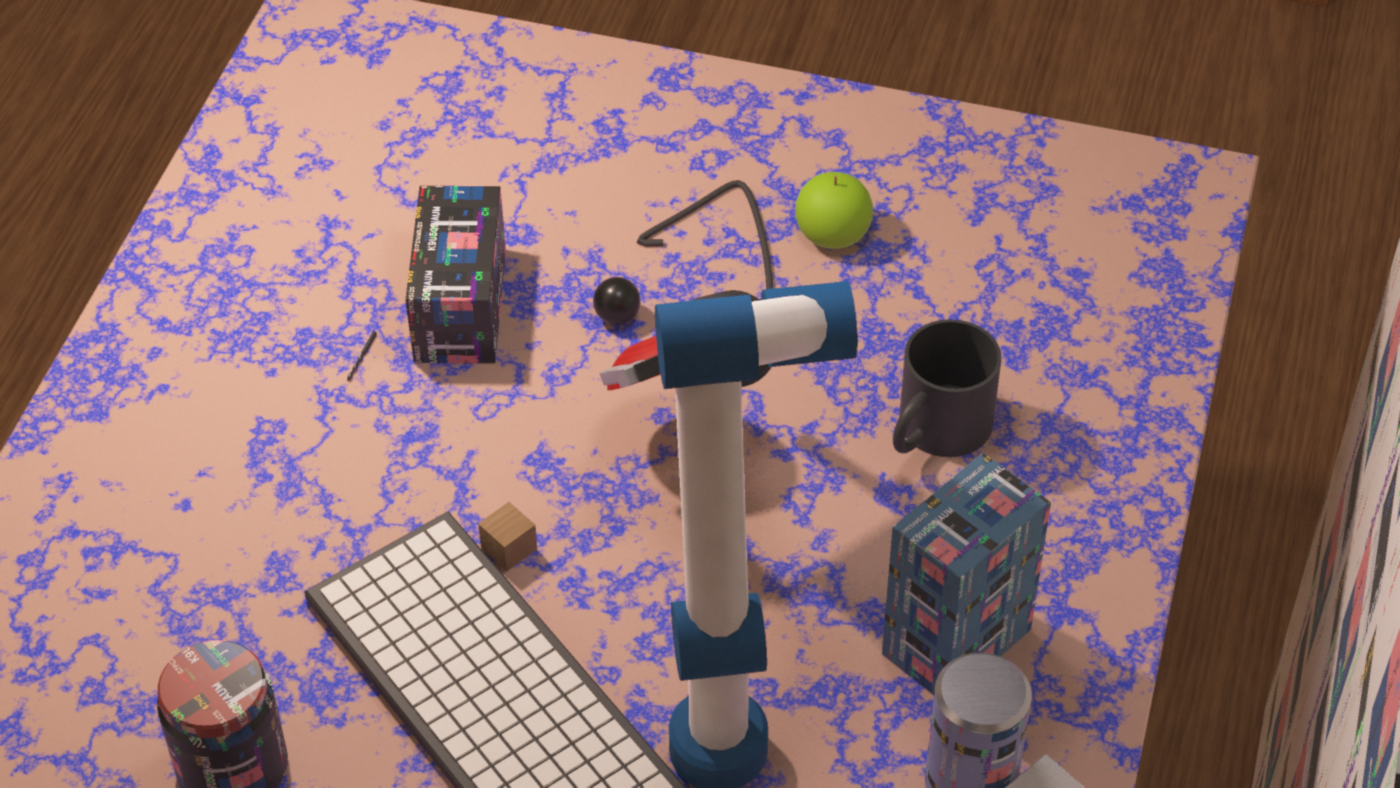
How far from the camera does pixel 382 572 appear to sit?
1.98 m

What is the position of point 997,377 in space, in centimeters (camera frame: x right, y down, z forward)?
(23.2, -1.3, 203.1)

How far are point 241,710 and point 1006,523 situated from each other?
54.6 centimetres

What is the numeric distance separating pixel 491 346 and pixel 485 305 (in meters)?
0.05

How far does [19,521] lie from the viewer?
2033mm

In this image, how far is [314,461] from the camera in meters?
2.07

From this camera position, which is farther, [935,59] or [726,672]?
[935,59]

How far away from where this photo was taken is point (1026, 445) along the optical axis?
2.08m

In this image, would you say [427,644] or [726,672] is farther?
[427,644]

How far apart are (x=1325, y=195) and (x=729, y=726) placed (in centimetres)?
185.5

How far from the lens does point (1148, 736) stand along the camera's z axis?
9.453ft

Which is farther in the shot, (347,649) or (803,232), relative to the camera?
(803,232)

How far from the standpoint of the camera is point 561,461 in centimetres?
207.0

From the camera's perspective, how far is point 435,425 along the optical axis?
6.873 ft

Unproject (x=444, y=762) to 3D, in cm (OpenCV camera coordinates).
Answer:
(-18.4, 26.5, 187.1)

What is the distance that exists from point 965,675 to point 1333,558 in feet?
2.18

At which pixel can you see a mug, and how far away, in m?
[947, 410], 2.028 m

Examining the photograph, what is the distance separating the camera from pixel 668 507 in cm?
203.9
